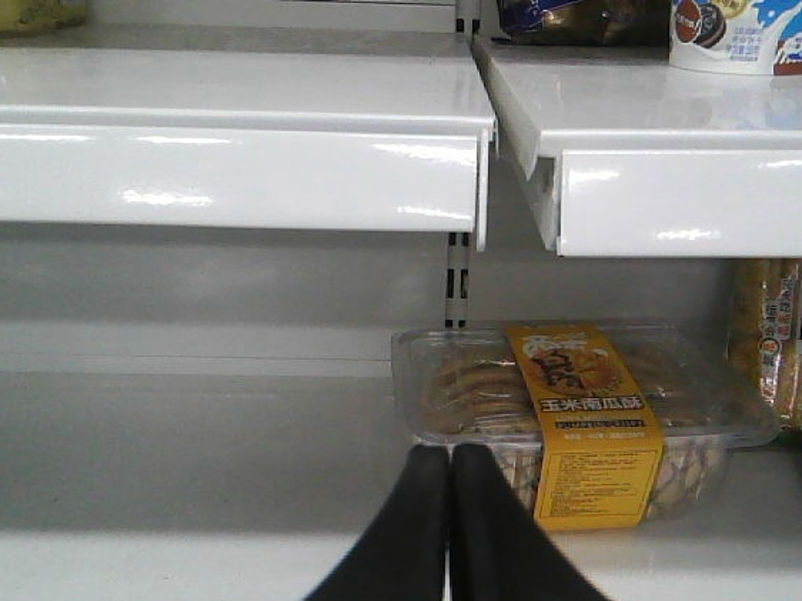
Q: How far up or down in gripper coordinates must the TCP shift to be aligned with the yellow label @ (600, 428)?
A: It's 14.2 cm down.
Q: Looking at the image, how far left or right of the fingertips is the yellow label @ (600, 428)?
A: Probably 9.3 cm right.
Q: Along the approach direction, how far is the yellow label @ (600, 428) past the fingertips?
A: Looks like 26.6 cm.
